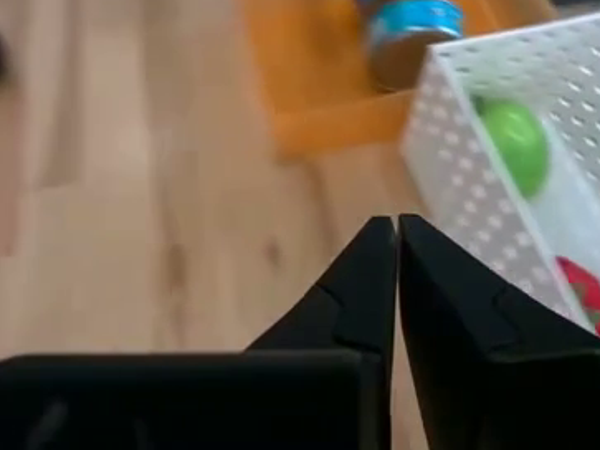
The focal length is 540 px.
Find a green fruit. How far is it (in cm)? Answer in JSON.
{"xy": [516, 144], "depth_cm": 35.4}
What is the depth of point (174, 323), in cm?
35.1
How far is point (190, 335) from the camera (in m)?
0.348
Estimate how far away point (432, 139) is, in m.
0.368
